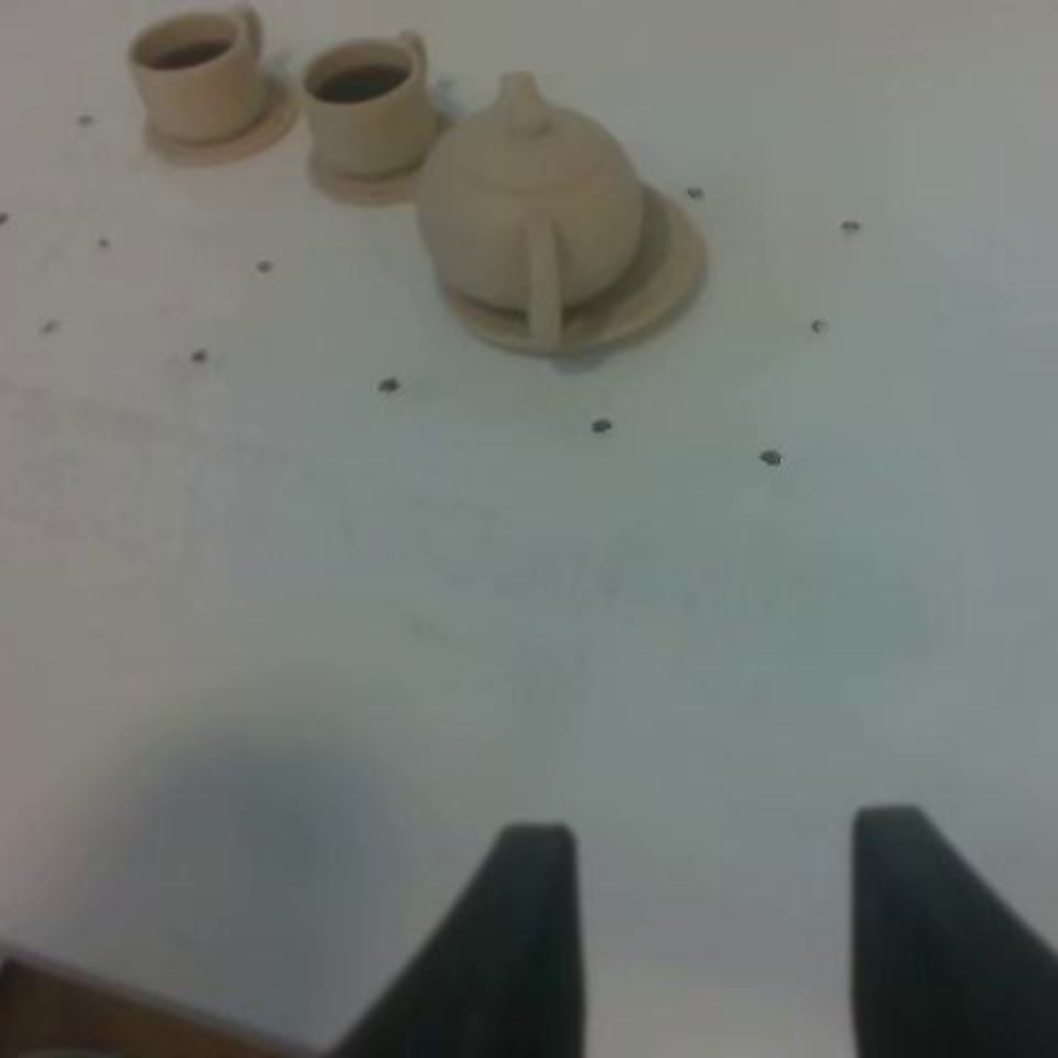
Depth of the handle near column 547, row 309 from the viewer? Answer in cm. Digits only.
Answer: 49.4
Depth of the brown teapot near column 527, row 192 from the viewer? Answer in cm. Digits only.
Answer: 48.5
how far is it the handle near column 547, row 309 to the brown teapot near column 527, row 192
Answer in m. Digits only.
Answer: 0.042
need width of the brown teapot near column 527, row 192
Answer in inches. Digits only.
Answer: 3.3
